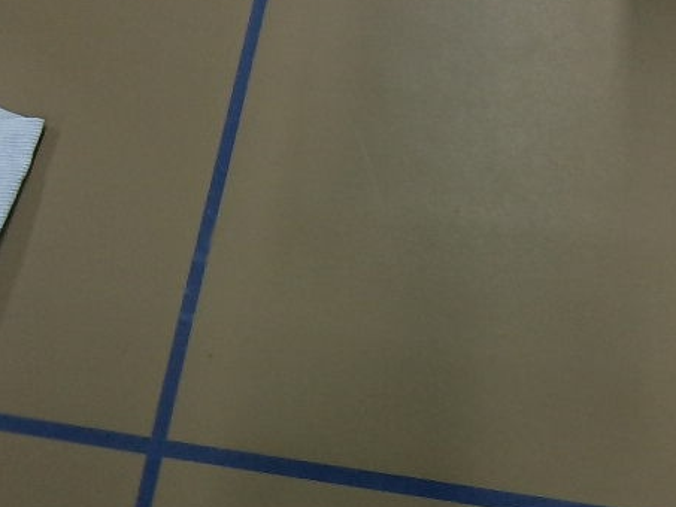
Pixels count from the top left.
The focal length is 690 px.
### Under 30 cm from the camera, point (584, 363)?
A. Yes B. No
B

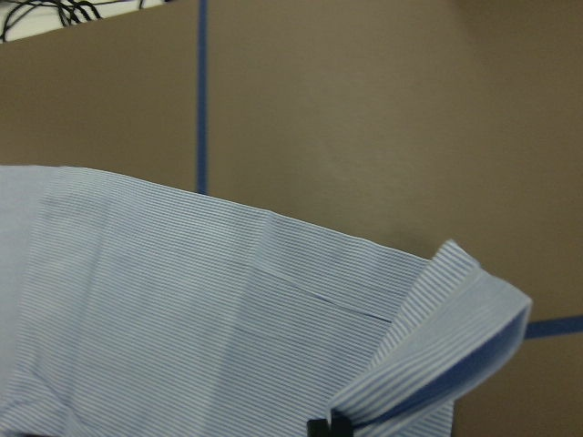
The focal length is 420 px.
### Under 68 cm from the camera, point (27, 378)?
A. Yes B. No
A

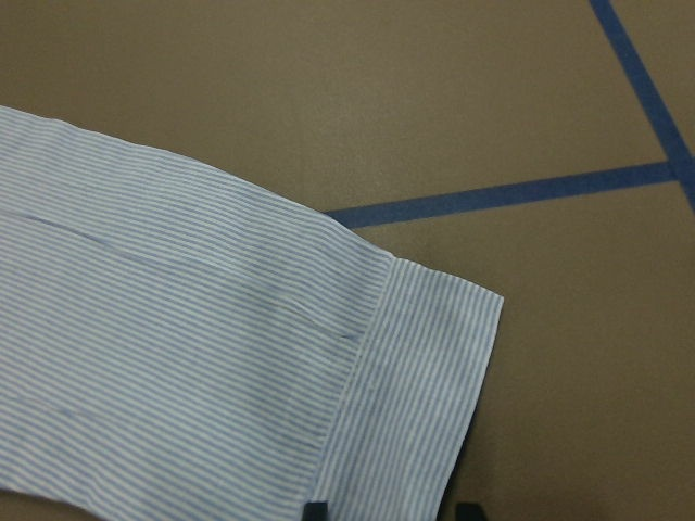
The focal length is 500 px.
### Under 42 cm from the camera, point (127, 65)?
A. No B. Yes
B

